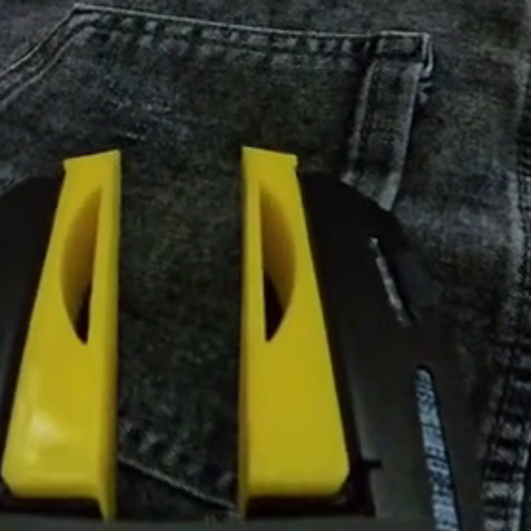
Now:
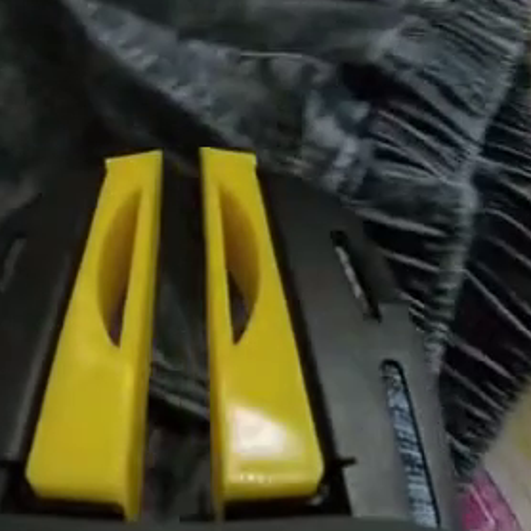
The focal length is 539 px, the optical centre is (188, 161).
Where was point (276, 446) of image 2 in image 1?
moved
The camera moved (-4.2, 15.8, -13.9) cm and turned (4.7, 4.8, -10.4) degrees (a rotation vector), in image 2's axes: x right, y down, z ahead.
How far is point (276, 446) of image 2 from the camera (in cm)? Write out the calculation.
Match in image 1: it moved, so can't triangulate
Estimated depth ≈ 6.4 cm
